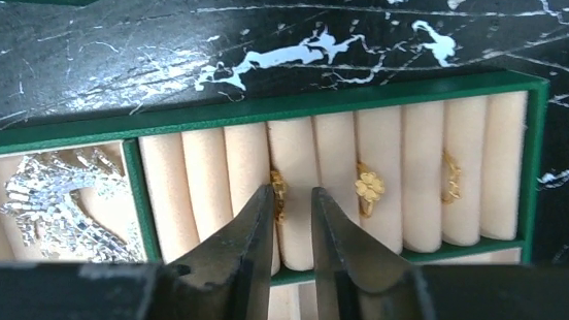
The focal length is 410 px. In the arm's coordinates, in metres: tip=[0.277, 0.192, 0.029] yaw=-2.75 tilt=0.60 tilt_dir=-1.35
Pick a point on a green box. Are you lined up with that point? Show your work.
Green box: at (81, 132)
Going straight down, the gripper lands at: (291, 194)
Gap right in the picture ≈ -0.072 m
Gap up in the picture ≈ 0.025 m
Picture right, in the arm's axes = (cos(yaw), sin(yaw)) = (cos(-2.75), sin(-2.75)) = (-0.924, -0.382)
Picture up, in the arm's axes = (-sin(yaw), cos(yaw)) = (0.382, -0.924)
Move = gap right * picture right + gap up * picture up = -0.072 * (-0.924, -0.382) + 0.025 * (0.382, -0.924) = (0.076, 0.004) m
Goal = tip + move = (0.277, 0.192) + (0.076, 0.004) = (0.353, 0.196) m
Distance to move = sqrt(0.076^2 + 0.004^2) = 0.076 m
Lined up (within 0.02 m)? 0.076 >= 0.02, so no
